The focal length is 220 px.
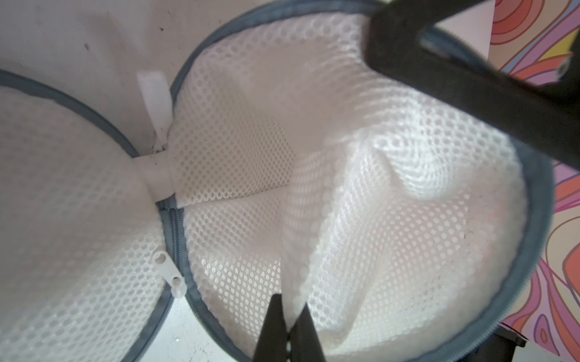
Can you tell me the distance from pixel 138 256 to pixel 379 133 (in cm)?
12.8

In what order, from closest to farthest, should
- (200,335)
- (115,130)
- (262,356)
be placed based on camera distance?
(262,356)
(115,130)
(200,335)

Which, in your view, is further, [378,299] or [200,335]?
[200,335]

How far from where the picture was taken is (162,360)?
14.6 centimetres

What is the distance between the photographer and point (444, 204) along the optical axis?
0.293ft

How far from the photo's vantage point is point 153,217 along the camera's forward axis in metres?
0.121

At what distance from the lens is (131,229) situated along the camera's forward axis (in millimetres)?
114

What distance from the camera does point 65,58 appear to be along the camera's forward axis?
97 mm

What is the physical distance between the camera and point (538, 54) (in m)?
0.455

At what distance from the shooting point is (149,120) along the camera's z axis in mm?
119

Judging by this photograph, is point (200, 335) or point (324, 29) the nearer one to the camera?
point (324, 29)

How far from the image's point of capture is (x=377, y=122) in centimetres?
6.7

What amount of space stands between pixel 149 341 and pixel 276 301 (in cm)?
9.9

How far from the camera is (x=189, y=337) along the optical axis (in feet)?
0.508

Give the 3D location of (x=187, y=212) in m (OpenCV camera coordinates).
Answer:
(-0.060, 0.017, 0.131)

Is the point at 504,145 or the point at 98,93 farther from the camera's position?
the point at 98,93

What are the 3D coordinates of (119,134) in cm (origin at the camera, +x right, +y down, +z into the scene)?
(-8.5, -2.2, 11.1)

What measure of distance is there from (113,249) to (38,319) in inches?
1.30

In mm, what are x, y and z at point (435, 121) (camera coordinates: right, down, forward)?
(46, -18, 71)

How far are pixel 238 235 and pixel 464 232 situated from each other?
0.109 m

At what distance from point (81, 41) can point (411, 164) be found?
147mm

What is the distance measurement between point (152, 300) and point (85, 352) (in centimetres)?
3.1

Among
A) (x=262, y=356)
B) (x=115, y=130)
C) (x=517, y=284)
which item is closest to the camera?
(x=262, y=356)
